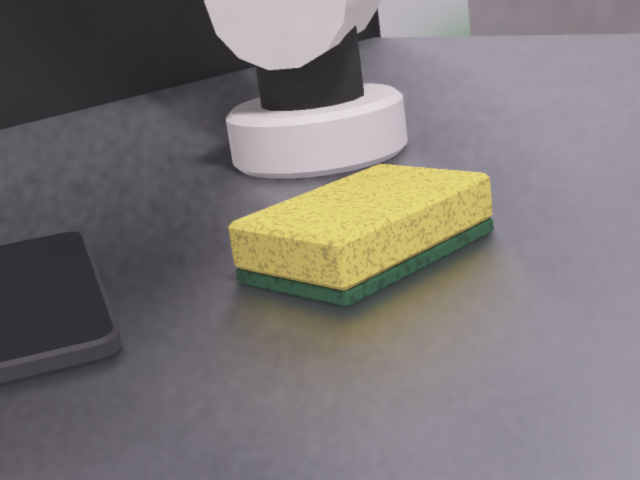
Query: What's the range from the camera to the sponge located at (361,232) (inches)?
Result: 14.5
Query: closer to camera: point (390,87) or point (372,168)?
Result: point (372,168)
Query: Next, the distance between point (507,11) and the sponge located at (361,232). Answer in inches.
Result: 188.0
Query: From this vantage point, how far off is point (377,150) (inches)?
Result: 22.3
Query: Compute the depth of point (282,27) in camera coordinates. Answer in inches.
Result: 21.5
